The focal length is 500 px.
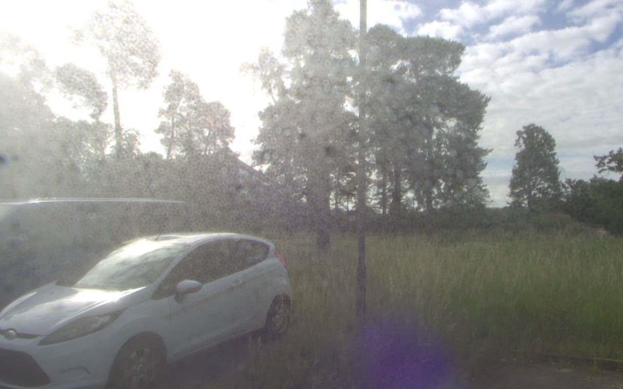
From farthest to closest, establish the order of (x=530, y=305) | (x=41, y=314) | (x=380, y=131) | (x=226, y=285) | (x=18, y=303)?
(x=380, y=131) → (x=530, y=305) → (x=226, y=285) → (x=18, y=303) → (x=41, y=314)

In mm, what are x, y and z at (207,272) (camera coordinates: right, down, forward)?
(-1312, 946, 6281)

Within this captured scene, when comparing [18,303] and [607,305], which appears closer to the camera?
[18,303]

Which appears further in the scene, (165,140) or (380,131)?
(165,140)

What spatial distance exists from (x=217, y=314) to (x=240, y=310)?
439 millimetres

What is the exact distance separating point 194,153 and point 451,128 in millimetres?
33505

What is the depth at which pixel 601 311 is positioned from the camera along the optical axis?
640cm

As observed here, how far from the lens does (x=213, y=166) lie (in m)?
64.7

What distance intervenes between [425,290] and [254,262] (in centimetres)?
231

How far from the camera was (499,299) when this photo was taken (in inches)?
270

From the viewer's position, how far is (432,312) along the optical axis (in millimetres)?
4863

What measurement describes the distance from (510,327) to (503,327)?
0.65 ft

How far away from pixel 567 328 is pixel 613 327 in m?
0.52

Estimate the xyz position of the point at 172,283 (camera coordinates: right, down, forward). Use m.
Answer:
(-1.42, 0.87, 5.04)

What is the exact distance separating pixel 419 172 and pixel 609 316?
50259 millimetres

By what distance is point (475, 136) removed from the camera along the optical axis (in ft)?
157

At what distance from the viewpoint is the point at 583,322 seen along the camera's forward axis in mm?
6206

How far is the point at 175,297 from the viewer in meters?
5.10

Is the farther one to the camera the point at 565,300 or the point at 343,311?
the point at 565,300

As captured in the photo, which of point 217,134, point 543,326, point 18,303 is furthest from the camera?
point 217,134

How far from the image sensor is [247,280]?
6.13m

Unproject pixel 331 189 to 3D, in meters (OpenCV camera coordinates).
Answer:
(0.70, -0.16, 18.18)

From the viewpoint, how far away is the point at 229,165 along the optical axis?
6394cm
